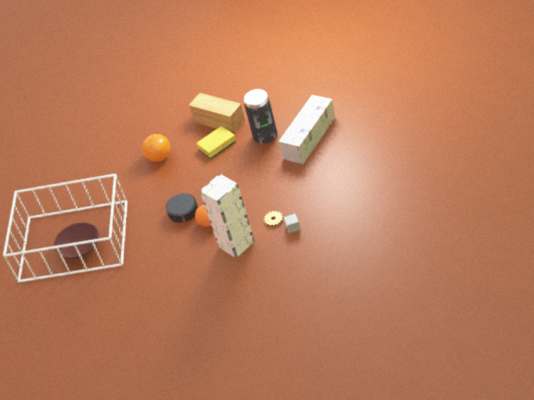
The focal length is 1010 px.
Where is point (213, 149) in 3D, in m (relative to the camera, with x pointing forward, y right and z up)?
(2.874, -0.154, 0.144)

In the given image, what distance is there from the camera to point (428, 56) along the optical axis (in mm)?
3029

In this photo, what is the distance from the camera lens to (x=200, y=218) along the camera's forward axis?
2.67 metres

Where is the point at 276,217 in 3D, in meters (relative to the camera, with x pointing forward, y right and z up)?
(2.669, 0.025, -0.045)

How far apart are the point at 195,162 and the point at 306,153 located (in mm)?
328

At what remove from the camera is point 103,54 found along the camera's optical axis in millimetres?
3350

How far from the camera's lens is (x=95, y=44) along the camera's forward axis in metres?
3.40

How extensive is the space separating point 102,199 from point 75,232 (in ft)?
0.47

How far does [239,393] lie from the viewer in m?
2.31

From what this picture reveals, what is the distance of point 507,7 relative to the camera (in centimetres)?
312.1

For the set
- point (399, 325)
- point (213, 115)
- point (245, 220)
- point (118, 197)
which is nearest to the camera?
point (399, 325)

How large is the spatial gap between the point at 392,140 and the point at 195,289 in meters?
0.71

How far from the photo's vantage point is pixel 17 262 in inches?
106.28

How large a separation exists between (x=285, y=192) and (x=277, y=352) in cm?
52.6

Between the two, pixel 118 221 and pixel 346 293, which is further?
pixel 118 221

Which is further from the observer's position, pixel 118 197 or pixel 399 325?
pixel 118 197

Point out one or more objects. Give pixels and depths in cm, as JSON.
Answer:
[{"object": "gear", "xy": [274, 222], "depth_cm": 265.7}, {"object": "cube", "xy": [292, 223], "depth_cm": 260.9}]

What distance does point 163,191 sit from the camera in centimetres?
283.3
